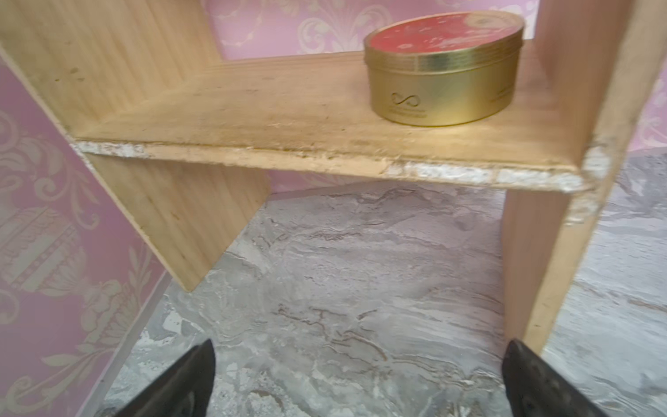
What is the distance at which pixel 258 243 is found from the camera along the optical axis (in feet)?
1.494

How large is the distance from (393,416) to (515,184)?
22.1 cm

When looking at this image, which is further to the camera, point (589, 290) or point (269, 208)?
point (269, 208)

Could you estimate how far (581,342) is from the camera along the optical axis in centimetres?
26.5

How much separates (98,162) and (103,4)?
0.451ft

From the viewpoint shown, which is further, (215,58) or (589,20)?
(215,58)

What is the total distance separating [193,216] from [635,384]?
1.563 ft

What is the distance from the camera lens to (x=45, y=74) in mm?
258

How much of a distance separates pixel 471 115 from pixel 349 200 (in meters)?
0.322

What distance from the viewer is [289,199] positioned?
514 millimetres

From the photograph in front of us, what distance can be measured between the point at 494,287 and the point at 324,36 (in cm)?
35.8

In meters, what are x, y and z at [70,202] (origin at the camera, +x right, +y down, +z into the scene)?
(-0.312, -0.008, 0.383)

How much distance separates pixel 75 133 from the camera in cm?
28.1

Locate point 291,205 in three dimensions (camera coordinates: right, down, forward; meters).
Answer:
(-0.067, -0.006, 0.500)

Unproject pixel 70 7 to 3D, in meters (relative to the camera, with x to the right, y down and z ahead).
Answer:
(-0.223, -0.161, 0.263)

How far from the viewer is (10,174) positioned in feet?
1.083

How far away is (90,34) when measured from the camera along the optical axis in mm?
279

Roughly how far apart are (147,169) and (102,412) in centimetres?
23.0

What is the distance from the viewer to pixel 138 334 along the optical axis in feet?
1.278

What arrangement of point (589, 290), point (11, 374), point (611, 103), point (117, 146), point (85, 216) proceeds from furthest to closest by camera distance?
point (85, 216) > point (11, 374) > point (589, 290) > point (117, 146) > point (611, 103)

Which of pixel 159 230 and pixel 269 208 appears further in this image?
pixel 269 208

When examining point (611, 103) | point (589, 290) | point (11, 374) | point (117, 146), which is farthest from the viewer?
point (11, 374)

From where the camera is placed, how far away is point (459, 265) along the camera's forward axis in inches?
13.62
